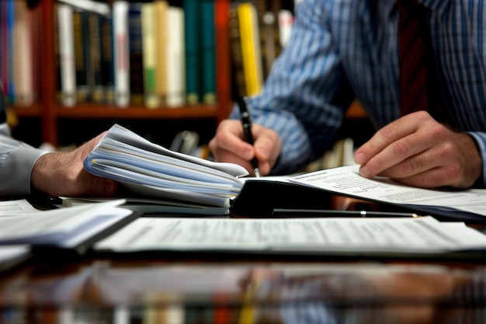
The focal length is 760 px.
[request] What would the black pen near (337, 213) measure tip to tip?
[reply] 15.5cm.
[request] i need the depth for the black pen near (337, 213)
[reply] 78.6cm.
